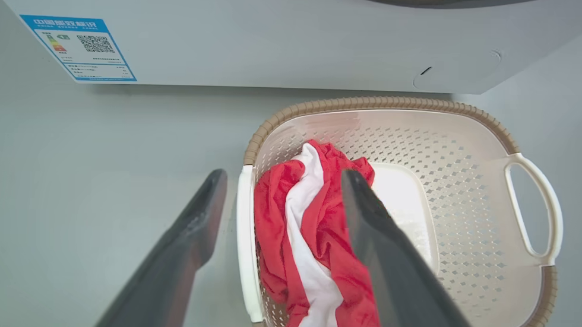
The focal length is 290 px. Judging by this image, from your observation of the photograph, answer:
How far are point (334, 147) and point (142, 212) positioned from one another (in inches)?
9.78

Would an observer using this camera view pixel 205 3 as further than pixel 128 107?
No

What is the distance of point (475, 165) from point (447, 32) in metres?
0.154

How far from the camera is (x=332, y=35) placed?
306 mm

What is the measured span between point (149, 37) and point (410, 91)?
0.366 meters

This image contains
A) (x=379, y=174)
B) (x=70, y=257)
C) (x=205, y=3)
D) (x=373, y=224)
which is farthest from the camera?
(x=379, y=174)

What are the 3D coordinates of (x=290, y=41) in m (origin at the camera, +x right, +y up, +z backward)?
(-0.001, 0.129, -0.310)

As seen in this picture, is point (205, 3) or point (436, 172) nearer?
point (205, 3)

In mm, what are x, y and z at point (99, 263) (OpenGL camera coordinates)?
(-220, -115, -319)

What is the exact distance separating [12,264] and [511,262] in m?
0.545

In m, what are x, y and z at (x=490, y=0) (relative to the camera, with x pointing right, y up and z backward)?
(0.158, 0.129, -0.229)

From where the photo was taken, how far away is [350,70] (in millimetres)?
375

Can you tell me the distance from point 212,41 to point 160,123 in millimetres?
147

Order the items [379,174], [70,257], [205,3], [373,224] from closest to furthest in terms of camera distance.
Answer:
1. [373,224]
2. [205,3]
3. [70,257]
4. [379,174]

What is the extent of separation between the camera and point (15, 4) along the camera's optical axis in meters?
0.230

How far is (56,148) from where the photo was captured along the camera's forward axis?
34.3 cm

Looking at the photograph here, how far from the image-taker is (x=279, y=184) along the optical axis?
30.3cm

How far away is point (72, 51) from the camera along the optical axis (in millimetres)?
291

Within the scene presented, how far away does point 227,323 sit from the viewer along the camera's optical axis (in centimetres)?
32.8

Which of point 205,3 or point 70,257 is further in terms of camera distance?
point 70,257

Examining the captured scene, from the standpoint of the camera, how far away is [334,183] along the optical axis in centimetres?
32.2

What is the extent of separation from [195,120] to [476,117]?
0.340 meters

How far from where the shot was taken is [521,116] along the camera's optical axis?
22.19 inches
